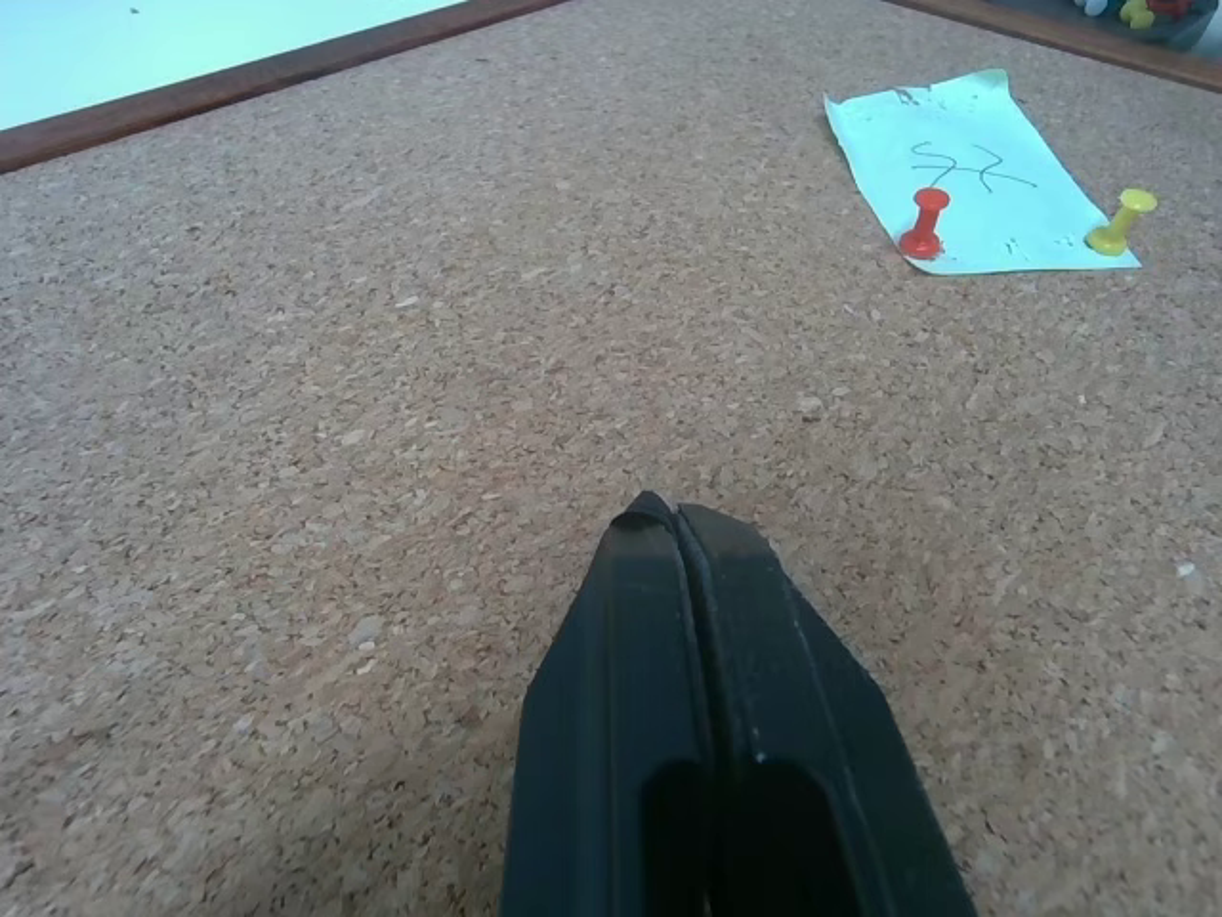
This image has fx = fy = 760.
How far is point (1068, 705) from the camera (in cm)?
9.5
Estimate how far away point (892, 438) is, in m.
0.12
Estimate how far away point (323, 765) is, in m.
0.09
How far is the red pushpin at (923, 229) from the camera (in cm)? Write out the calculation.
True size ≈ 1.4 cm
Edge pixels: (919, 259), (930, 187)
Size in the image = √((930 - 919)² + (259 - 187)²) = 73 px
Depth = focal length · true size / size in the image = 760 · 1.4 / 73 = 14.6 cm
